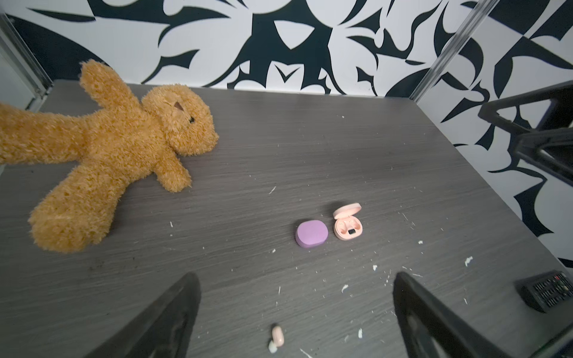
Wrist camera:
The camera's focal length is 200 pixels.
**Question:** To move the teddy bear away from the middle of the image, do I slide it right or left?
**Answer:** left

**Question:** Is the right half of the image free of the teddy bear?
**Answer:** yes

